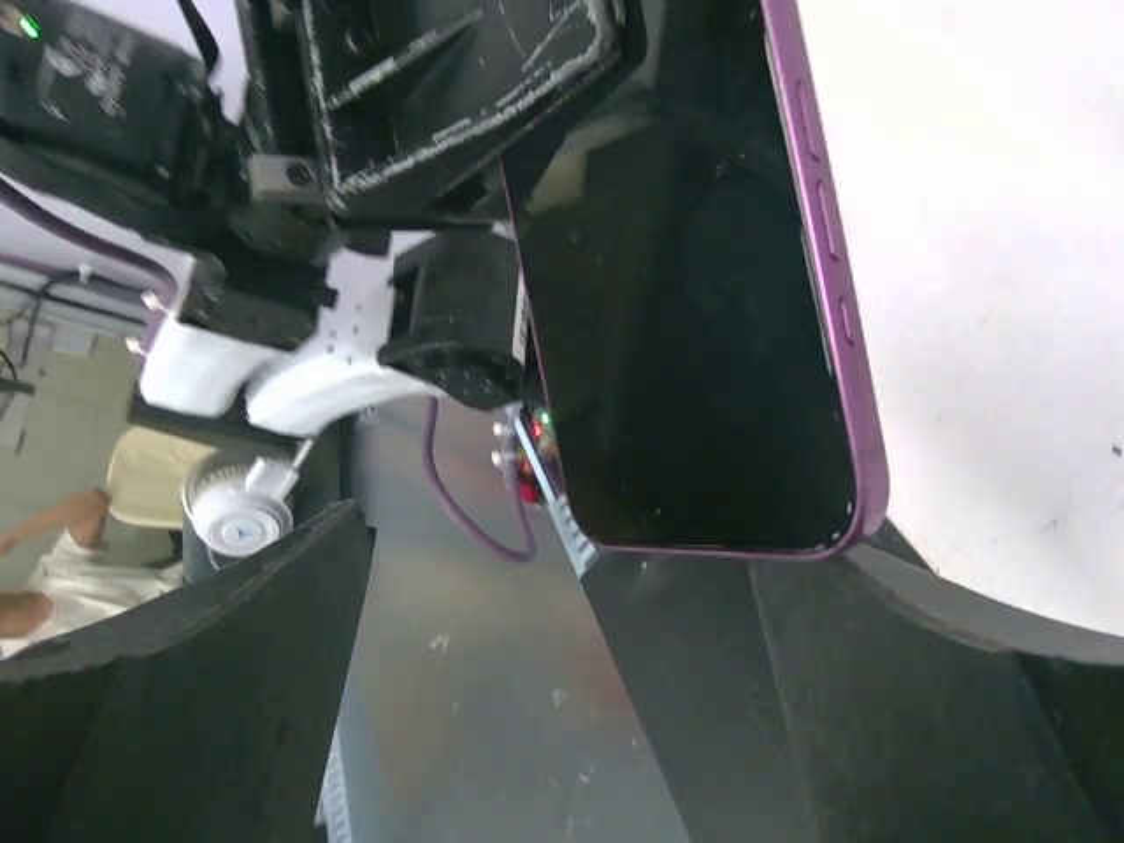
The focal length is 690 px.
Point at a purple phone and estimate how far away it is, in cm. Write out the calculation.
Location: (699, 346)
Endpoints: (646, 69), (740, 554)
Size in the image = √((740 − 646)² + (554 − 69)²) = 494 px
Real size ≈ 8.2 cm
Distance from the camera = focal length × real size ÷ size in the image = 690 × 8.2 ÷ 494 = 11.5 cm
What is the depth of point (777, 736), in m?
0.29
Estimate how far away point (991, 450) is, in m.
0.26
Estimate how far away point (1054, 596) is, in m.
0.23
